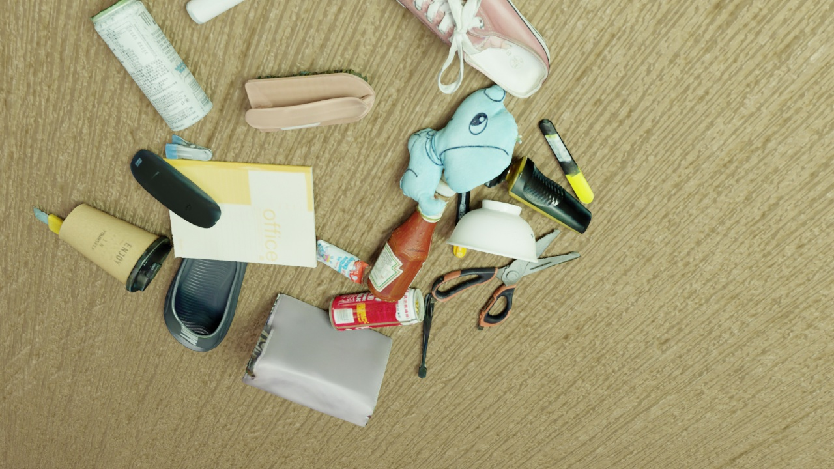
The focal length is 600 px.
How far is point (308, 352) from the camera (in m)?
0.862
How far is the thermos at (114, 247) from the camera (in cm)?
85.8
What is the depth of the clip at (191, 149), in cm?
77.6
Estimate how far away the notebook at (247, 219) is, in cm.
81.3
